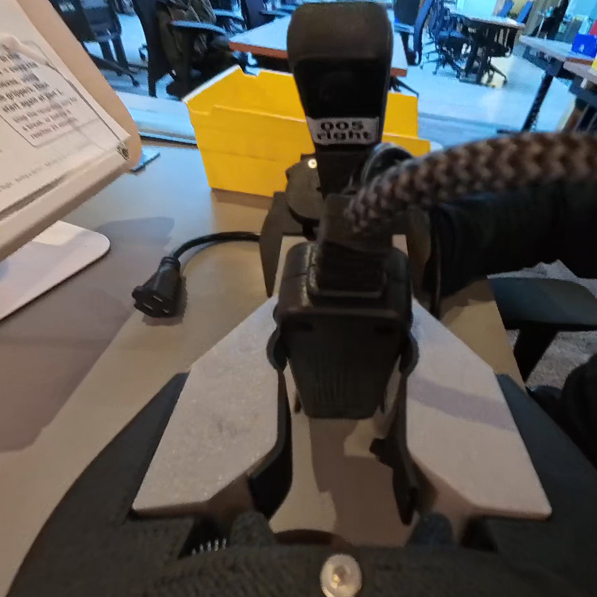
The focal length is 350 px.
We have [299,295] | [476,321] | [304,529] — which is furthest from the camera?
[476,321]

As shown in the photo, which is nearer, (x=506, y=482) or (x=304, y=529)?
(x=506, y=482)

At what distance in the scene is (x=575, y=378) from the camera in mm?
344

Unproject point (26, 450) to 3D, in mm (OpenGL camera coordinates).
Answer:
(-160, -93, -228)

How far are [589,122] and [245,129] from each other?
3072mm

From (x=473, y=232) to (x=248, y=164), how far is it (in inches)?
11.25

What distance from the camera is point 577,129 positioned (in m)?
2.522

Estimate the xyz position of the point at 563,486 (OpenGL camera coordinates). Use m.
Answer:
(0.049, -0.035, -0.056)

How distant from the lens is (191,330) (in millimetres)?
307

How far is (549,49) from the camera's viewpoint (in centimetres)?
255.6

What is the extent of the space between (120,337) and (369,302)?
260mm

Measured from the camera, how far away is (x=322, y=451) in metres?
0.225

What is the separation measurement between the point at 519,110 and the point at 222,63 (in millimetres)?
3881

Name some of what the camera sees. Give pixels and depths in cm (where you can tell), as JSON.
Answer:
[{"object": "socket", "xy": [157, 293], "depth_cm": 30.1}, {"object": "chair armrest", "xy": [548, 302], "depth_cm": 43.8}, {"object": "grey braided cord", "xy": [562, 170]}, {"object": "black power strip", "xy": [341, 366], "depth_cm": 11.7}, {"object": "yellow bin", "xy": [252, 139], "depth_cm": 44.1}, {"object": "stand", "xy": [6, 116], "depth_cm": 28.4}]

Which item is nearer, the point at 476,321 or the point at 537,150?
the point at 537,150

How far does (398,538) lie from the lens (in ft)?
0.603

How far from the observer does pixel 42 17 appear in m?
0.342

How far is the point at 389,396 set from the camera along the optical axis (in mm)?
247
